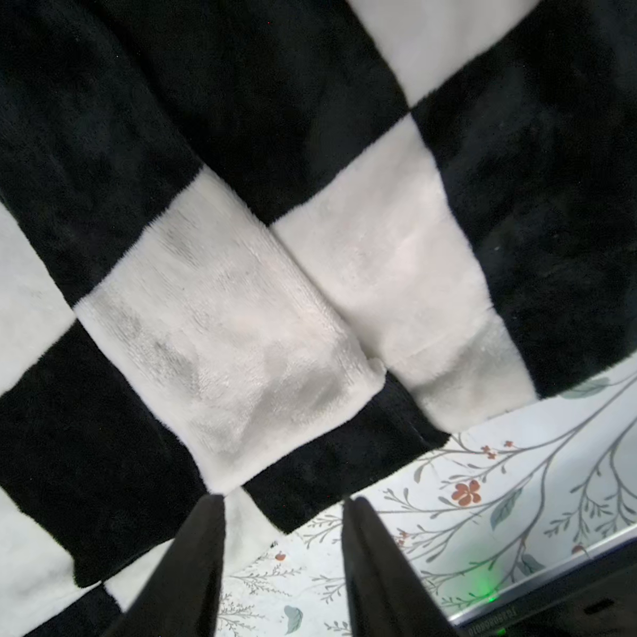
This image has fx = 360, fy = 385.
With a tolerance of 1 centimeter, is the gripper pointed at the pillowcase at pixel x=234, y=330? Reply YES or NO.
NO

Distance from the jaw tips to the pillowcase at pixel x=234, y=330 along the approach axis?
10.2 centimeters

